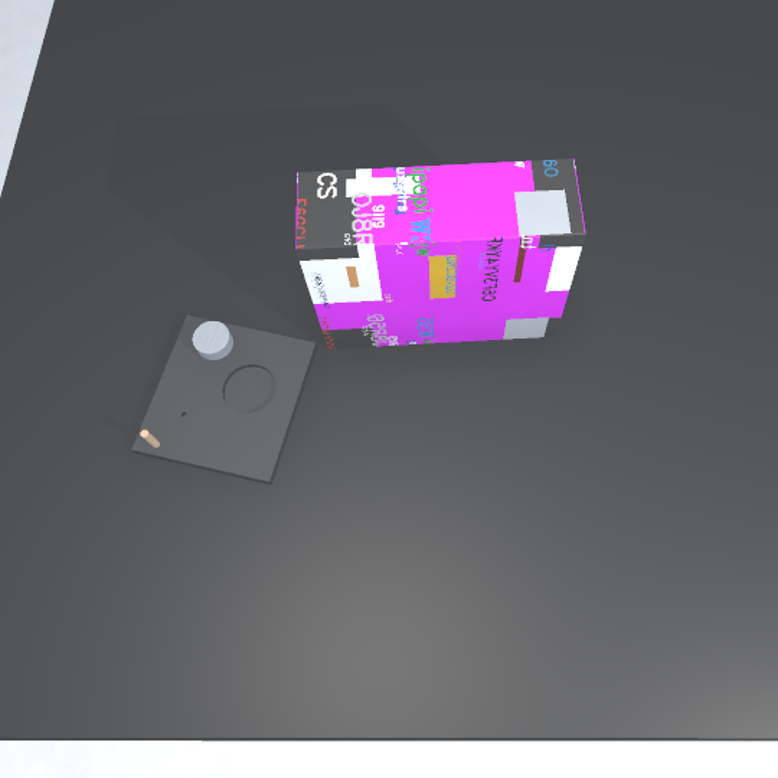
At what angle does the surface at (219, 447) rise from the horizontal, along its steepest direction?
0°.
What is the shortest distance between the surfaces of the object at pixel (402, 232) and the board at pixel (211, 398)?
0.8 cm.
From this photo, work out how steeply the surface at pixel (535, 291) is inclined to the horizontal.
90°.
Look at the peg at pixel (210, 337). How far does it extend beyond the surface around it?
1.1 cm.
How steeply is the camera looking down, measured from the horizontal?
67°.
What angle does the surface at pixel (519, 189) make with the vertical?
90°.
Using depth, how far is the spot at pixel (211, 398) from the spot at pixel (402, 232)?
20.0 cm.
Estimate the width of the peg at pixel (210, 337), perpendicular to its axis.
2.7 cm.
